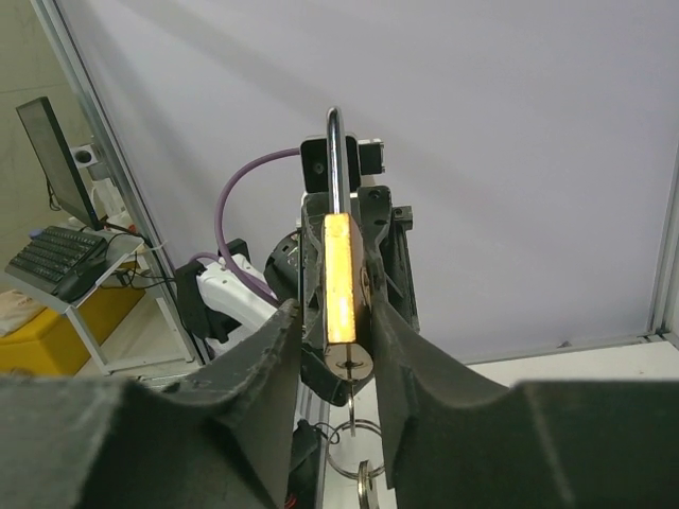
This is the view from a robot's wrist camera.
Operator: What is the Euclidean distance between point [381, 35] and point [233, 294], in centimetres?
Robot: 49
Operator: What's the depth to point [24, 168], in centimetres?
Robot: 268
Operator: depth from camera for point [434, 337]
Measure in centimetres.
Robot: 95
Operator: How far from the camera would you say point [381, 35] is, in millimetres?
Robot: 667
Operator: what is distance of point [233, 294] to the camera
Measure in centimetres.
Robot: 46
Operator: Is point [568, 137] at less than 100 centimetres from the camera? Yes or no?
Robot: yes
